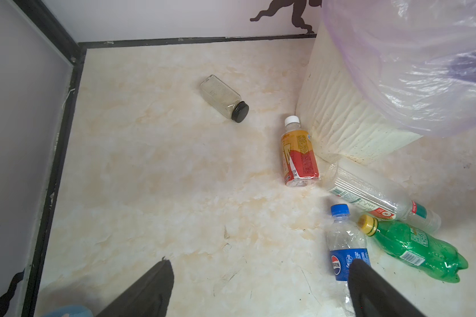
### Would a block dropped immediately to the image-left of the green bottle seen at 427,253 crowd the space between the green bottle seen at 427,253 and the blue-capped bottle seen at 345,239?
yes

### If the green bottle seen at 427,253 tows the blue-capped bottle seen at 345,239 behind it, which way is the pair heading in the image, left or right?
right

